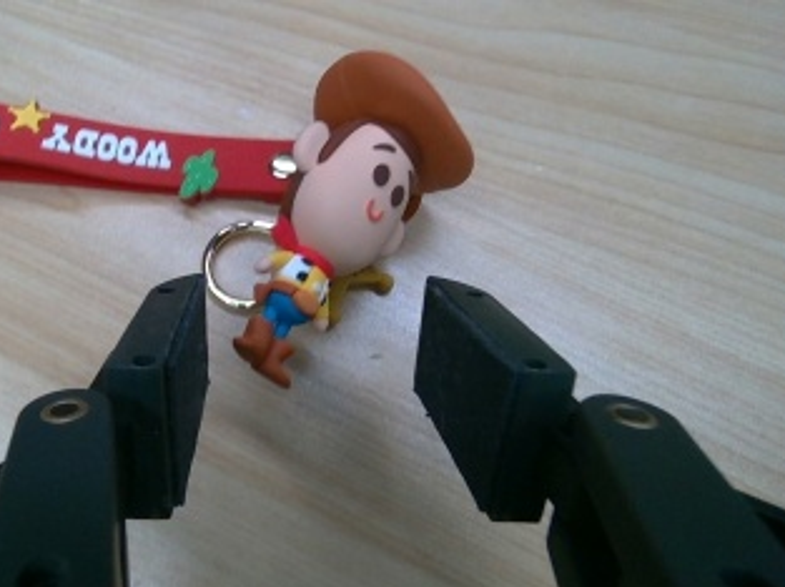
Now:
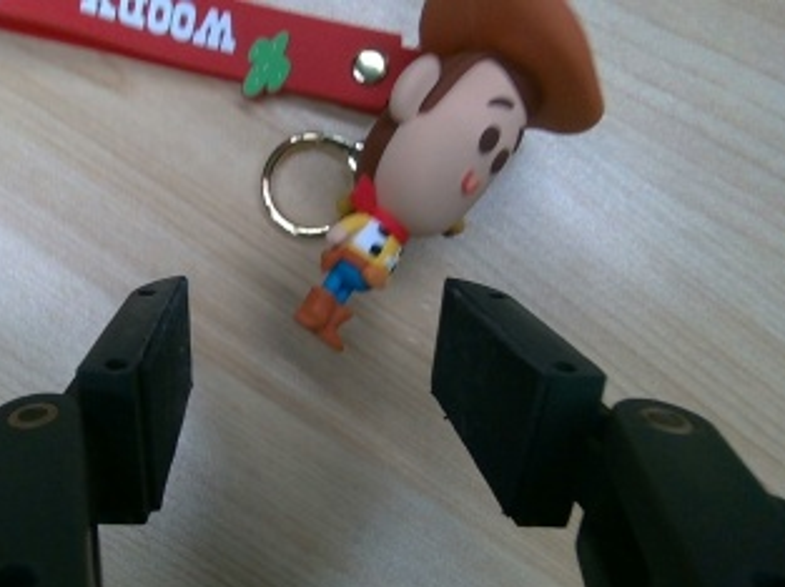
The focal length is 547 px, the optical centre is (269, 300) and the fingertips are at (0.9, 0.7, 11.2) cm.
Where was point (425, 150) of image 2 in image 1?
[329, 189]
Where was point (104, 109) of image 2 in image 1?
[61, 227]
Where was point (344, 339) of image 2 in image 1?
[292, 381]
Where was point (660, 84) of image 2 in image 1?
[528, 158]
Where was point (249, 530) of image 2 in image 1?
out of view
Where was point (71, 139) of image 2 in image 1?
[30, 253]
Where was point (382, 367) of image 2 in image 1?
[341, 426]
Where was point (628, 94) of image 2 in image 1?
[503, 167]
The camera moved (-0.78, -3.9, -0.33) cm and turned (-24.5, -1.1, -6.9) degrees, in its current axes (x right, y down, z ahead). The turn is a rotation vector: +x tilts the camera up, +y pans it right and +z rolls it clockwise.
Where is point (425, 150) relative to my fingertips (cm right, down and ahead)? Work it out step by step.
In image 1: (329, 189)
Lens distortion: small
With the camera's turn undone = (329, 189) rotated by (24.5, 1.1, 6.9) degrees = (385, -86)
Disparity in y = -86 - 150 = -236 px
Pixels from centre = -86 - 300 = -386 px
Depth = (focal length * move down - pixels from centre * move ahead) / disparity = (547 * (-3.9) - (-386) * (-0.33)) / (-236) = (-2133.3 - 127.38) / (-236) = -2260.68 / (-236) = 9.6 cm
Right of the camera = (x - centre x) * depth / focal length = (425 - 269) * 9.6 / 547 = 2.7 cm
Down from the camera = (y - centre y) * depth / focal length = (150 - 300) * 9.6 / 547 = -2.6 cm
From the fingertips = (right, down, depth) - fingertips = (2.7, -2.6, 9.6) - (0.9, 0.7, 11.2) = (1.8, -3.3, -1.6) cm
Would the fingertips close on that exact spot? no
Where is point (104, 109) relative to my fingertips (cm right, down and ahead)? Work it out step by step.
In image 1: (61, 227)
Lens distortion: small
With the camera's turn undone = (61, 227) rotated by (24.5, 1.1, 6.9) degrees = (64, -72)
Disparity in y = -72 - 109 = -181 px
Pixels from centre = -72 - 300 = -372 px
Depth = (focal length * move down - pixels from centre * move ahead) / disparity = (547 * (-3.9) - (-372) * (-0.33)) / (-181) = (-2133.3 - 122.76) / (-181) = -2256.06 / (-181) = 12.5 cm
Right of the camera = (x - centre x) * depth / focal length = (104 - 269) * 12.5 / 547 = -3.8 cm
Down from the camera = (y - centre y) * depth / focal length = (109 - 300) * 12.5 / 547 = -4.4 cm
From the fingertips = (right, down, depth) - fingertips = (-3.8, -4.4, 12.5) - (0.9, 0.7, 11.2) = (-4.7, -5.1, 1.3) cm
Would the fingertips close on that exact spot? no
